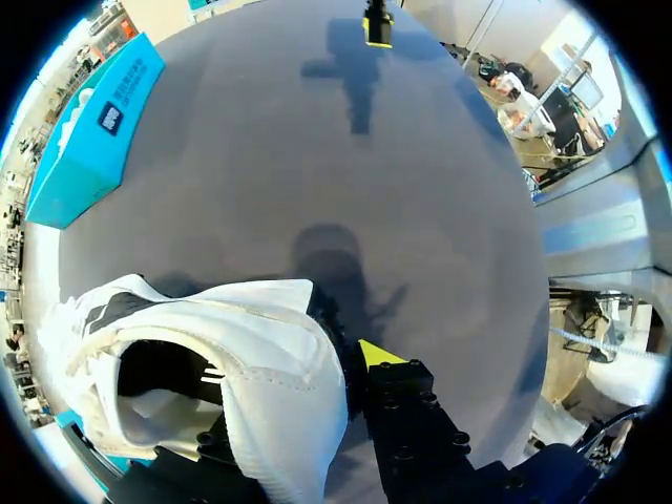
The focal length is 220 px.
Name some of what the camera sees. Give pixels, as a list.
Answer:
- white shoe (243, 358)

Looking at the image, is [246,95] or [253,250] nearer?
[253,250]

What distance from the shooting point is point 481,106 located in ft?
0.828

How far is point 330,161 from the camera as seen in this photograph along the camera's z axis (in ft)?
0.746

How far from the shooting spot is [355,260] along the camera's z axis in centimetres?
21.7

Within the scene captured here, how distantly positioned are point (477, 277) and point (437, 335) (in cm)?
8.2

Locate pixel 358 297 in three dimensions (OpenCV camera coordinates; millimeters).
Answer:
(24, 39, 213)

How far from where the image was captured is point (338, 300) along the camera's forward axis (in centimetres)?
21.2

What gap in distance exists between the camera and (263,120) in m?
0.232

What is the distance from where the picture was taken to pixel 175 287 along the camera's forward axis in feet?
0.678

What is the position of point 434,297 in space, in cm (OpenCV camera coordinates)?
(10.6, 4.3, 21.6)

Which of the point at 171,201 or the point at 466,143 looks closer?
the point at 171,201

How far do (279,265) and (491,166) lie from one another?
1.020 feet

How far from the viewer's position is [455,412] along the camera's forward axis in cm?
20.0

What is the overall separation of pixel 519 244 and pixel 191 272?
0.414 m

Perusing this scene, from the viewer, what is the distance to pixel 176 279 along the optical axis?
0.681 ft
